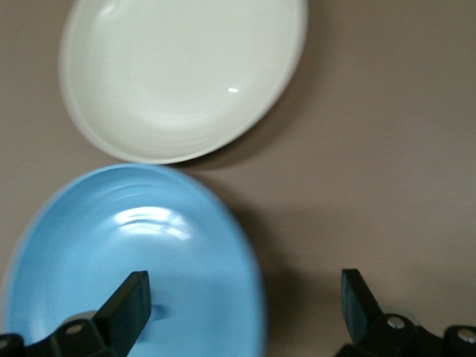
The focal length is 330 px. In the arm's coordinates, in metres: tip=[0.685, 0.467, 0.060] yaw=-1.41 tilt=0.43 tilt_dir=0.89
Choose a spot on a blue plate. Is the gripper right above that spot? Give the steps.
Blue plate: at (126, 218)
Going straight down, the gripper lands at: (277, 260)
Offset right in the picture ≈ -0.117 m
Offset up in the picture ≈ 0.029 m
Picture right, in the arm's axes = (cos(yaw), sin(yaw)) = (cos(-1.41), sin(-1.41)) = (0.160, -0.987)
Picture up, in the arm's axes = (-sin(yaw), cos(yaw)) = (0.987, 0.160)
Move = offset right * picture right + offset up * picture up = -0.117 * (0.160, -0.987) + 0.029 * (0.987, 0.160) = (0.010, 0.120) m
Goal = tip + move = (0.685, 0.467) + (0.010, 0.120) = (0.695, 0.587) m
Distance to move = sqrt(0.010^2 + 0.120^2) = 0.120 m
Lined up (within 0.02 m)? 0.120 >= 0.02, so no
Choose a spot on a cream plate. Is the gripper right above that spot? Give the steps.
Cream plate: at (182, 43)
Going straight down, the gripper lands at: (277, 260)
Offset right in the picture ≈ -0.077 m
Offset up in the picture ≈ 0.174 m
Picture right, in the arm's axes = (cos(yaw), sin(yaw)) = (cos(-1.41), sin(-1.41)) = (0.160, -0.987)
Picture up, in the arm's axes = (-sin(yaw), cos(yaw)) = (0.987, 0.160)
Move = offset right * picture right + offset up * picture up = -0.077 * (0.160, -0.987) + 0.174 * (0.987, 0.160) = (0.159, 0.104) m
Goal = tip + move = (0.685, 0.467) + (0.159, 0.104) = (0.844, 0.571) m
Distance to move = sqrt(0.159^2 + 0.104^2) = 0.190 m
Lined up (within 0.02 m)? 0.190 >= 0.02, so no
